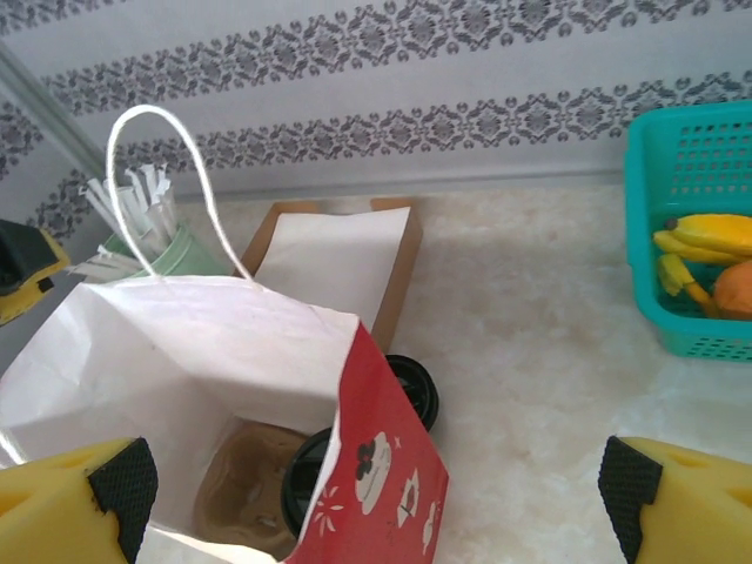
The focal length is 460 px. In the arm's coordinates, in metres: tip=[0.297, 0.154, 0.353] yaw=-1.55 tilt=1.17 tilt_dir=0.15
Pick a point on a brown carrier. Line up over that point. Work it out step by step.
Brown carrier: at (241, 488)
Where the gripper would land: below the image
Gap right in the image ≈ -0.236 m
Gap up in the image ≈ 0.105 m
Image right, in the arm's axes = (cos(yaw), sin(yaw)) = (cos(-1.55), sin(-1.55)) = (0.021, -1.000)
Image up, in the arm's axes = (-sin(yaw), cos(yaw)) = (1.000, 0.021)
Move = gap right · image right + gap up · image up = -0.236 · (0.021, -1.000) + 0.105 · (1.000, 0.021) = (0.100, 0.238) m
New position = tip + move = (0.297, 0.154) + (0.100, 0.238) = (0.397, 0.392) m
Distance to move = √(0.100² + 0.238²) = 0.258 m
Lined up before the move (within 0.02 m)? 0.258 ≥ 0.02, so no
